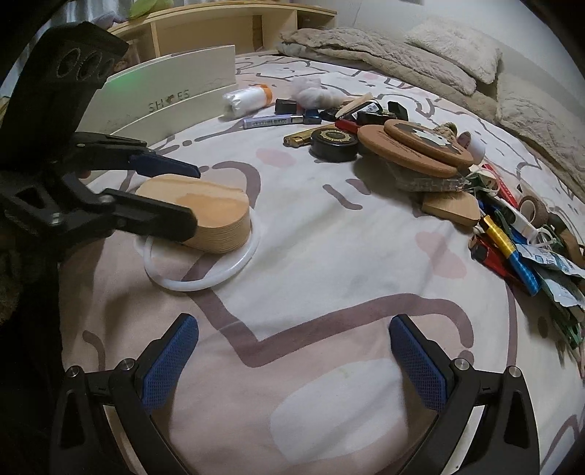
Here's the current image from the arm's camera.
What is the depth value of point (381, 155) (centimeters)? 15.0 centimeters
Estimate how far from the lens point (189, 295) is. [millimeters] 111 millimeters
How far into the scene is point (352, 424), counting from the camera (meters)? 0.073 meters
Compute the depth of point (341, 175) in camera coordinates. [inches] 7.1 inches
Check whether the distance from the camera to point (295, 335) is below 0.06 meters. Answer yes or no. no
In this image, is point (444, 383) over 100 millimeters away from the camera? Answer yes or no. no
